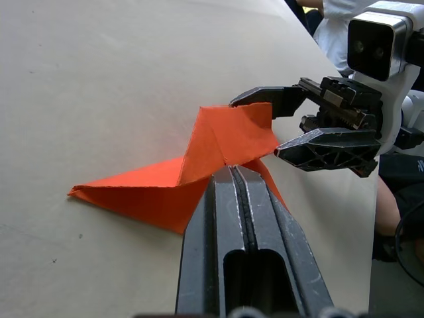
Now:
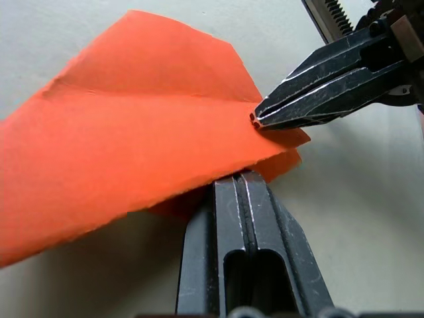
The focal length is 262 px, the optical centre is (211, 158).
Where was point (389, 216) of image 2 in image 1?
[331, 245]
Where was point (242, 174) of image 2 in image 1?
on the gripper
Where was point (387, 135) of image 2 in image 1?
[345, 196]
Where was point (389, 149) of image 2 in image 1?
[344, 205]
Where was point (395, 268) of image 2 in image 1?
[326, 275]
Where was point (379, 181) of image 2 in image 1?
[330, 222]
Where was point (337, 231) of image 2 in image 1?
hidden
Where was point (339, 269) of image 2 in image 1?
hidden
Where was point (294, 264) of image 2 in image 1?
on the gripper
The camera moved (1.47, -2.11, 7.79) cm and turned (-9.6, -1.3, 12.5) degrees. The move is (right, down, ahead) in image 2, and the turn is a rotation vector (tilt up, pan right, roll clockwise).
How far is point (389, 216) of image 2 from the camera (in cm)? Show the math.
Same point in image 1: (331, 245)
Lens distortion: small
Without the rotation = (331, 245) rotated by (9.6, 1.3, -12.5) degrees = (345, 172)
Shift in x = 345 - 389 = -44 px
Pixels from centre = 345 - 211 = 134 px
Depth = (focal length * move right - pixels from centre * move ahead) / shift = (262 * 1.47 - 134 * 7.79) / (-44) = (385.14 - 1043.86) / (-44) = -658.72 / (-44) = 15.0 cm
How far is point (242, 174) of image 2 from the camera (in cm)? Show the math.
Same point in image 1: it moves with the camera, so can't triangulate
Depth: about 8.0 cm
